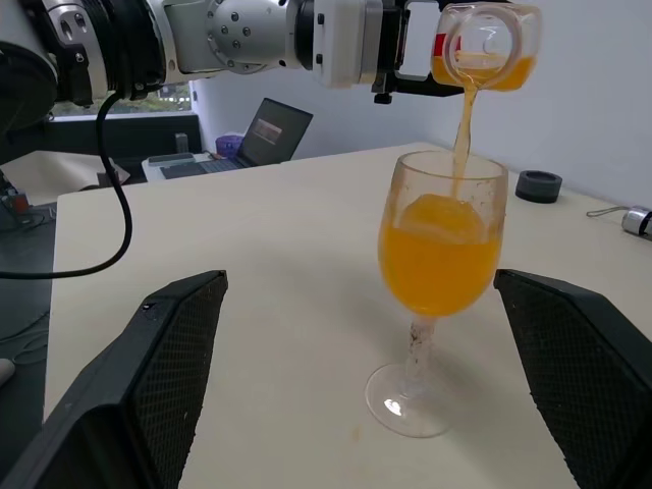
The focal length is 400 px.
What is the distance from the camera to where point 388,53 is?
0.236 m

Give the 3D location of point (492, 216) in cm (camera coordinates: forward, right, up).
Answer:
(21.0, 9.0, 1.5)

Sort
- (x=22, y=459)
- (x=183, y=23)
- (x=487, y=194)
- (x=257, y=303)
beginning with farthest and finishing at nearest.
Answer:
1. (x=257, y=303)
2. (x=183, y=23)
3. (x=487, y=194)
4. (x=22, y=459)

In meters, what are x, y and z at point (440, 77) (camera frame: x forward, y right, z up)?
(0.216, 0.065, 0.091)

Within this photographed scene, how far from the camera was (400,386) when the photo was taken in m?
0.301

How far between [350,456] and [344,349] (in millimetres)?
95

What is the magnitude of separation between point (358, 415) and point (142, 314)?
239 mm

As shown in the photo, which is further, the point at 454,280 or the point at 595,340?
the point at 454,280

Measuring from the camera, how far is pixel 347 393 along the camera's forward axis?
29.5 centimetres

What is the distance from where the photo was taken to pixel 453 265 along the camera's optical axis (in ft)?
0.692

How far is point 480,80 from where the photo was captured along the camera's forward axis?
209 millimetres

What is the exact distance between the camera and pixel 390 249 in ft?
0.743

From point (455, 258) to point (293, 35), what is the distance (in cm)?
17.9

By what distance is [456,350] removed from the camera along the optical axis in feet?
1.100

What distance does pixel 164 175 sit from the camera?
1.093 metres

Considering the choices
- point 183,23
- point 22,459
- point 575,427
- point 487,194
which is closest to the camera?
point 22,459

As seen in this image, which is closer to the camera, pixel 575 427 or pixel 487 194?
pixel 575 427

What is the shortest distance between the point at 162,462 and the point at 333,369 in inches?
10.32

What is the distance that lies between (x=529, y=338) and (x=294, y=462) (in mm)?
206

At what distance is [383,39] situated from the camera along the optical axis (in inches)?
9.13

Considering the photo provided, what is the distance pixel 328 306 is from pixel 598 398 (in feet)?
1.074

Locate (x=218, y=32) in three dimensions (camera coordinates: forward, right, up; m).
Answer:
(0.280, -0.072, 0.150)
